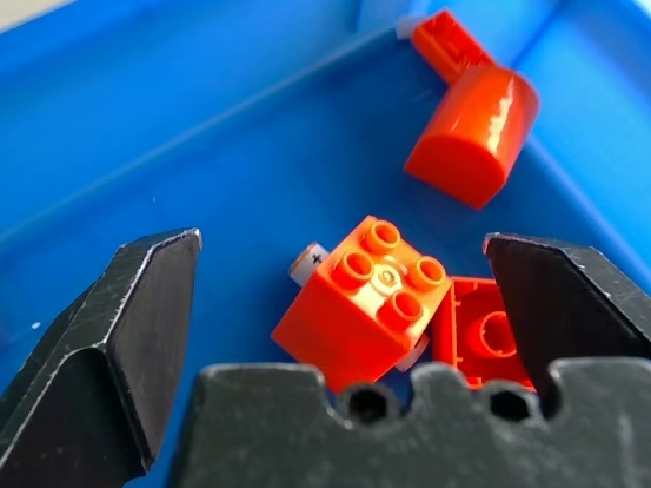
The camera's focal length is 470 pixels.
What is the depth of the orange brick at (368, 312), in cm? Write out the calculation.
Real size: about 3.2 cm
Opposite edges: (313, 268), (413, 348)
Size in the image = sqrt((413 - 313)^2 + (348 - 268)^2) = 128 px
Depth = focal length * real size / size in the image = 470 * 3.2 / 128 = 11.8 cm
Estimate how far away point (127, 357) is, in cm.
6.4
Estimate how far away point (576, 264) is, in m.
0.073
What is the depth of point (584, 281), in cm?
7.0
